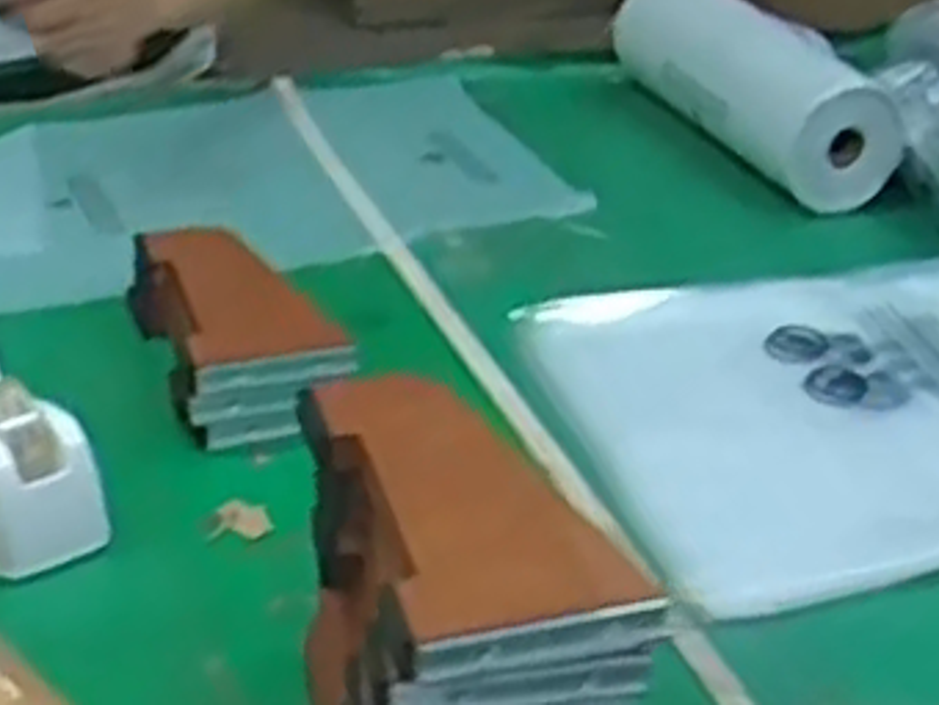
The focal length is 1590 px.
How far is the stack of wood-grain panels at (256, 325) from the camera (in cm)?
82.7
